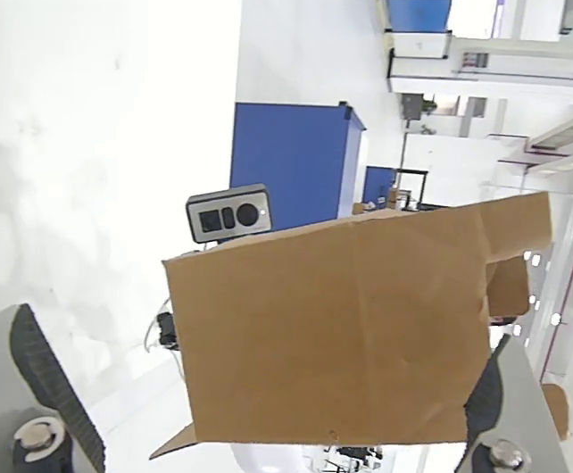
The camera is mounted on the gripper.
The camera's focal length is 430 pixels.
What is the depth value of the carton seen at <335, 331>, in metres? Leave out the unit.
0.15
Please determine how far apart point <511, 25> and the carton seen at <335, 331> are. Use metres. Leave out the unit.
7.40
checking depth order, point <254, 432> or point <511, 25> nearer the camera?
point <254, 432>
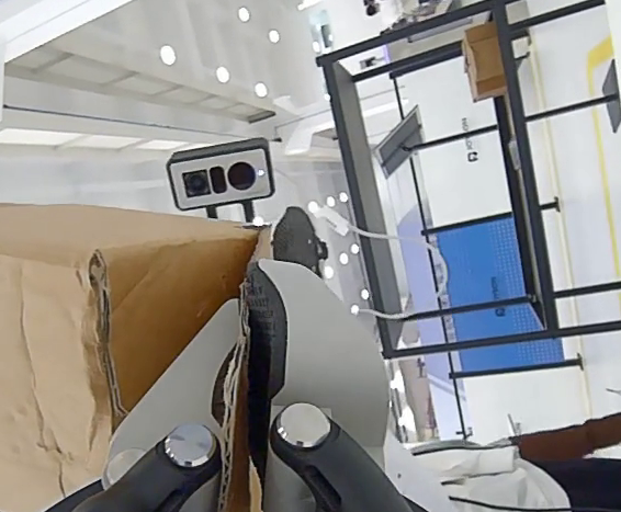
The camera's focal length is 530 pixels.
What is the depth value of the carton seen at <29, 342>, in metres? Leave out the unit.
0.11
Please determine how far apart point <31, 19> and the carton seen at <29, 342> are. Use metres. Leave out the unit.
3.84
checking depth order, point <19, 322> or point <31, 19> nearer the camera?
point <19, 322>
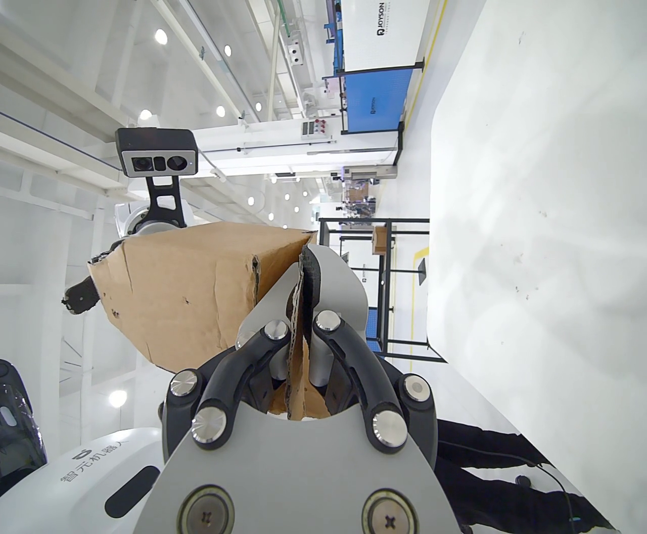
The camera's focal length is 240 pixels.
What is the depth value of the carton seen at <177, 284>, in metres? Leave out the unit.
0.12
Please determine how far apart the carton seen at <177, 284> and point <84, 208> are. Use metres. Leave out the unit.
3.97
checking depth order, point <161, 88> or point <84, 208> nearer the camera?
point <84, 208>
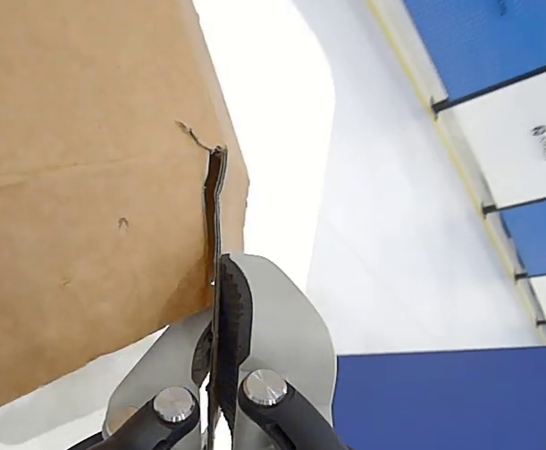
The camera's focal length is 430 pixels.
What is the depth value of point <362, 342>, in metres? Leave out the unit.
1.84
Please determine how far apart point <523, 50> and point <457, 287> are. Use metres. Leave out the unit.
1.68
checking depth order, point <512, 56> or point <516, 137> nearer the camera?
point <512, 56>
